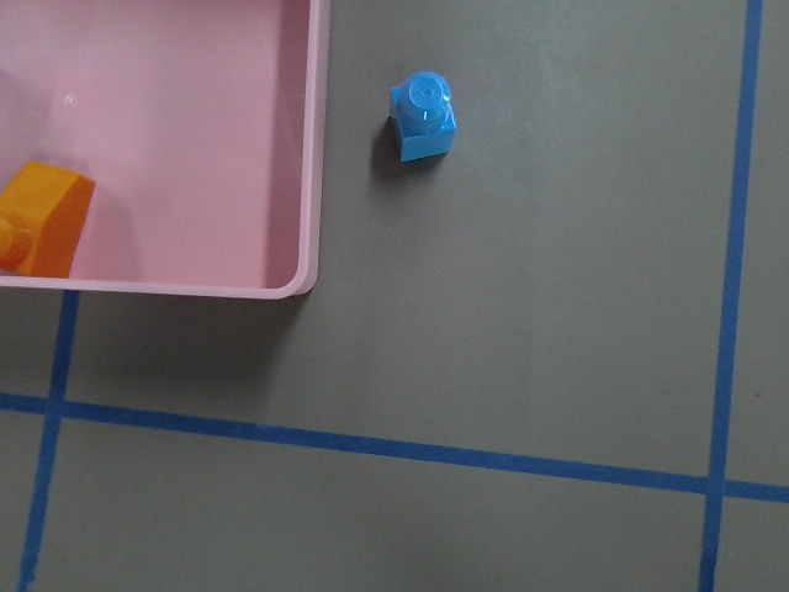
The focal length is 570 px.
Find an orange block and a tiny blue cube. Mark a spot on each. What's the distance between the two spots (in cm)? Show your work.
Orange block: pixel (44, 202), depth: about 31.1 cm
Tiny blue cube: pixel (423, 114), depth: about 29.8 cm
Gap in the image plane: about 21.1 cm
Depth gap = 31.1 - 29.8 = 1.3 cm
Straight-line distance = sqrt(gap in the image plane^2 + depth gap^2) = sqrt(21.1^2 + 1.3^2) = 21.1 cm
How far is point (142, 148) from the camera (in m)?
0.345
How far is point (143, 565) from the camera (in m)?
0.327
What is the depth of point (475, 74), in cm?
35.5
